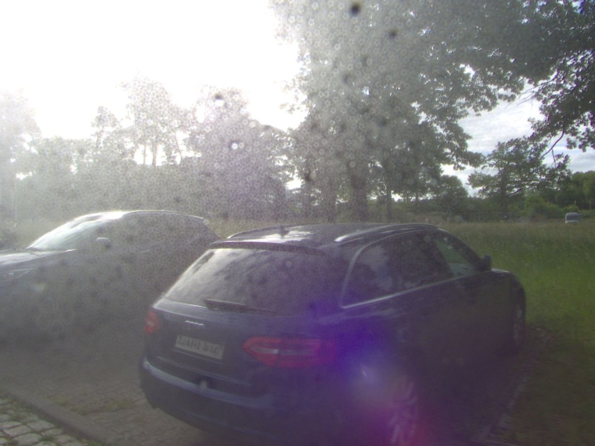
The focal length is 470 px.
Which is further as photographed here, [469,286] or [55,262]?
[55,262]

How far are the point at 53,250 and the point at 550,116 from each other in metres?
20.2

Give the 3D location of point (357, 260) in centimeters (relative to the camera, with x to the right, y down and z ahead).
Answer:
(37, 22, 295)

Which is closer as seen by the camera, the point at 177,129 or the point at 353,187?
the point at 353,187

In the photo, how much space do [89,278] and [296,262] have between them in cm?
392

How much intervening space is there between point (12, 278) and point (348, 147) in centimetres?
2142

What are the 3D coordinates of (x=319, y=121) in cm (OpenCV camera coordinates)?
(116, -524, 2497)

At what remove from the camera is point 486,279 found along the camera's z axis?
4.43 metres

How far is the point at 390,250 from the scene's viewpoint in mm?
3286

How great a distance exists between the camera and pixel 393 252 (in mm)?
3349

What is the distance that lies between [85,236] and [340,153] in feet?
64.1

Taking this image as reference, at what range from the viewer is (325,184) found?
24.2 meters

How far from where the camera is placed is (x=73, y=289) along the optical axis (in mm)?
6090

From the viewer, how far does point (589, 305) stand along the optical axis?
6.10m

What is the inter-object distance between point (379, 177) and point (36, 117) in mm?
48423

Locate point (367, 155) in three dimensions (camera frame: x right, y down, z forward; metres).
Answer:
(4.03, -3.82, 27.33)

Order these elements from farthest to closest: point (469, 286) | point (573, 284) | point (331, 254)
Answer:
point (573, 284), point (469, 286), point (331, 254)

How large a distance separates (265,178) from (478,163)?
38.3 m

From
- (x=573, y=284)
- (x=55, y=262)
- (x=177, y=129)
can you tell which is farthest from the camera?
(x=177, y=129)

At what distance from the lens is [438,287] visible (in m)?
3.52

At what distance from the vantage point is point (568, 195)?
15951mm

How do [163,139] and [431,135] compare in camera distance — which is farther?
[163,139]

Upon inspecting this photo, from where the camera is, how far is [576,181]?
16477 mm
